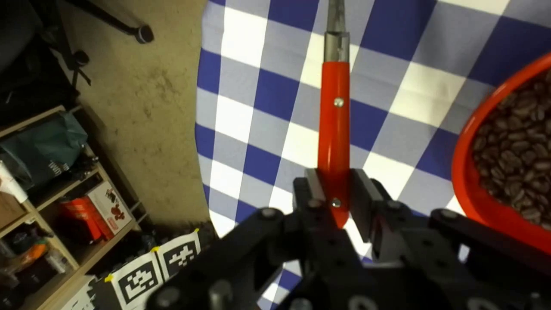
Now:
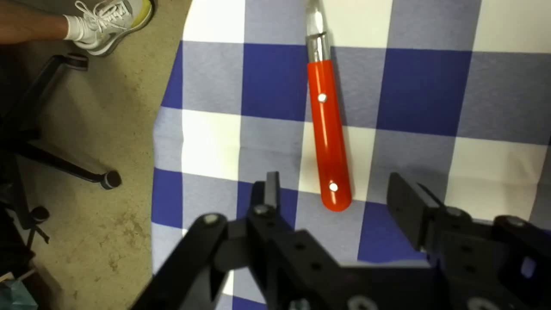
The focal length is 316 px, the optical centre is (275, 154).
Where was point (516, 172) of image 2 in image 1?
[442, 92]
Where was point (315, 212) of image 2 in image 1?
[310, 96]
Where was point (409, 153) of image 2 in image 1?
[378, 67]
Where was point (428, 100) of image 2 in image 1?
[399, 32]
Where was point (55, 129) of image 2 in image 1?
out of view
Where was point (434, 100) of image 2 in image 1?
[402, 33]
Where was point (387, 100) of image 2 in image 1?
[371, 27]
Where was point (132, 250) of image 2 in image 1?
[164, 102]
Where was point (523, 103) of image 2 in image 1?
[459, 45]
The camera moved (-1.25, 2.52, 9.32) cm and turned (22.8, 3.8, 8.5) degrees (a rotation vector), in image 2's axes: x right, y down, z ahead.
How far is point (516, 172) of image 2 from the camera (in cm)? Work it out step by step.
Same point in image 1: (442, 92)
Lens distortion: small
Corrected for the turn = (442, 92) rotated by (-22.8, -3.8, -8.5) degrees = (413, 197)
Disparity in x = 413 - 516 = -103 px
Pixels from centre = 413 - 275 = 138 px
Depth = (focal length * move right - pixels from centre * move ahead) / disparity = (316 * (-1.25) - 138 * 9.32) / (-103) = (-395 - 1286.16) / (-103) = -1681.16 / (-103) = 16.3 cm
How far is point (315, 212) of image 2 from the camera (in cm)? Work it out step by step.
Same point in image 1: (310, 96)
Lens distortion: small
Corrected for the turn = (310, 96) rotated by (-22.8, -3.8, -8.5) degrees = (289, 220)
Disparity in x = 289 - 315 = -26 px
Pixels from centre = 289 - 275 = 14 px
Depth = (focal length * move right - pixels from centre * move ahead) / disparity = (316 * (-1.25) - 14 * 9.32) / (-26) = (-395 - 130.48) / (-26) = -525.48 / (-26) = 20.2 cm
